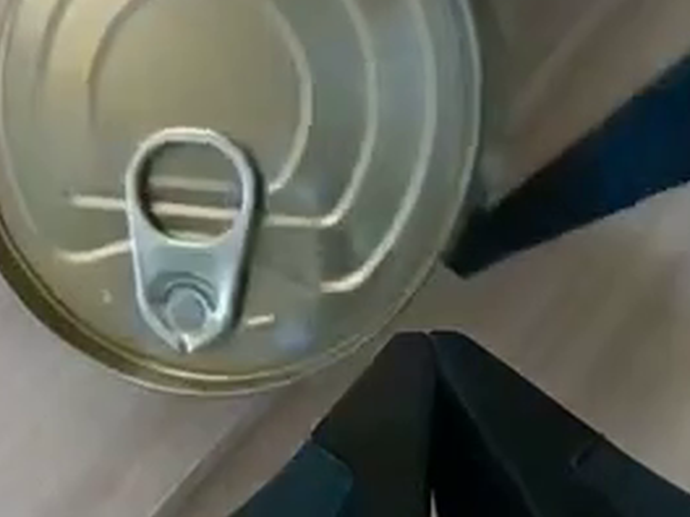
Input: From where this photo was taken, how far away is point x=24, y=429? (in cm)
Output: 20.2 centimeters.
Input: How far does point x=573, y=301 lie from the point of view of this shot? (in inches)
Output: 7.7 inches.
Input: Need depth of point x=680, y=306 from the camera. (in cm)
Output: 19.1 centimeters.
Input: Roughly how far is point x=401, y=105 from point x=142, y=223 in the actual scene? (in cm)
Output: 3.9 centimeters.
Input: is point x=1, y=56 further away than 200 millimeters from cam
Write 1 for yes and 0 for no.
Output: 0
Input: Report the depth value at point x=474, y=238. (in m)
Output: 0.127 meters.
